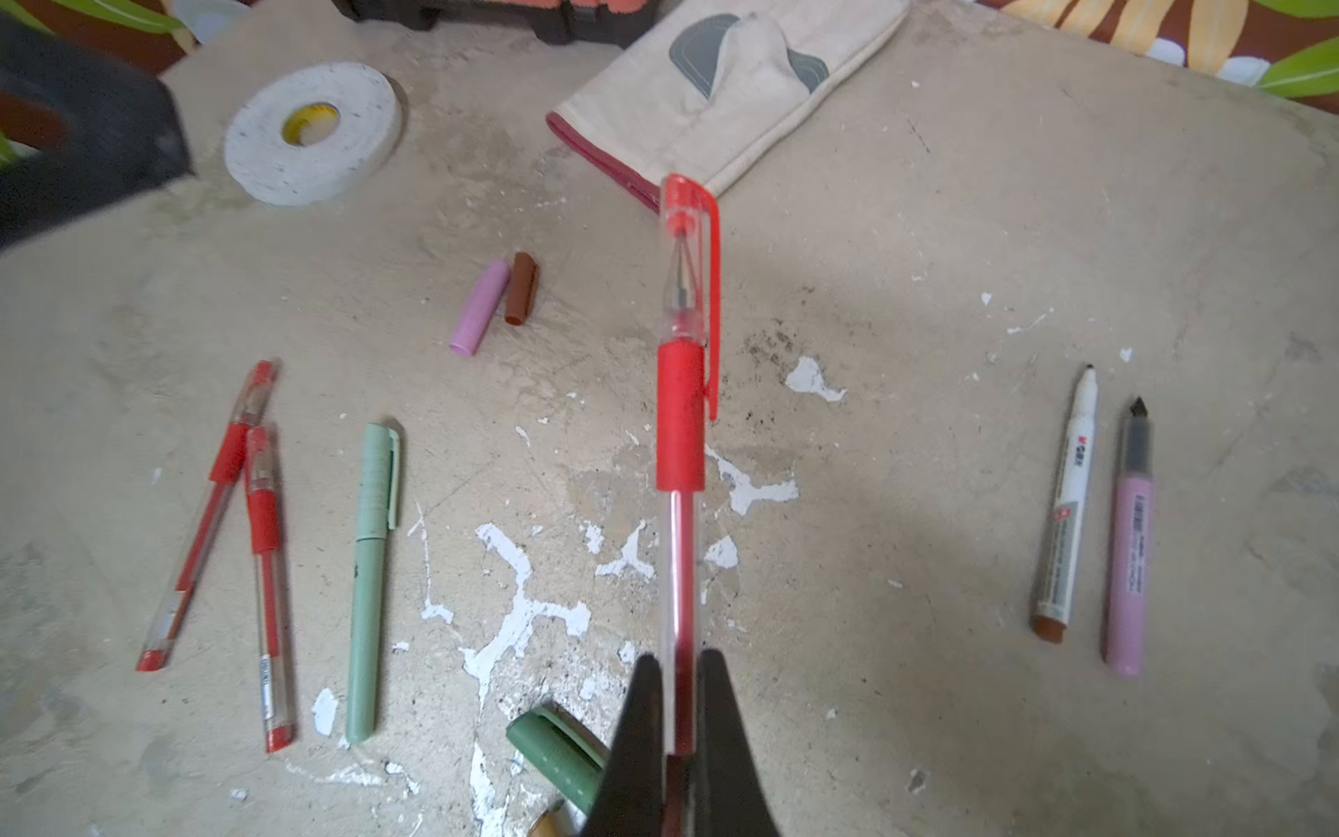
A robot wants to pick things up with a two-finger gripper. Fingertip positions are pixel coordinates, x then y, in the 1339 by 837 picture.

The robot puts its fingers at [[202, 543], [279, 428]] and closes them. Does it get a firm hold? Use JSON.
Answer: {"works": false, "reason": "finger_hits_object"}

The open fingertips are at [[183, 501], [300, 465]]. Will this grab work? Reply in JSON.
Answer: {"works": true}

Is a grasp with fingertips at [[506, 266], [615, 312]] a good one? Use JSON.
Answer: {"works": false, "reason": "slips"}

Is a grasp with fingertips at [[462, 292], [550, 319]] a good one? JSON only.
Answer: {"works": true}

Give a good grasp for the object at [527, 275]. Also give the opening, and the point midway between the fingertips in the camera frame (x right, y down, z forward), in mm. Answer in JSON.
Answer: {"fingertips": [[462, 299], [545, 319]], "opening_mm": 55, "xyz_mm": [-96, -59, 276]}

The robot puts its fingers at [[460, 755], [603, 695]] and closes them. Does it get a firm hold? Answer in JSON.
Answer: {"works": false, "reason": "slips"}

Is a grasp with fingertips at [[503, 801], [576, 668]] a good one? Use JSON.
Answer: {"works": true}

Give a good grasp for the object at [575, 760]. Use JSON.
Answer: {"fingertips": [[504, 695], [604, 807]]}

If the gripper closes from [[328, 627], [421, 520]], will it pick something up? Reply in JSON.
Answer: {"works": false, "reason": "slips"}

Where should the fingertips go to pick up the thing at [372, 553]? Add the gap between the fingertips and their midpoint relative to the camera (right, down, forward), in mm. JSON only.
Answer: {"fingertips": [[345, 573], [409, 562]], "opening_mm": 32, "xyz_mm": [-141, 68, 228]}

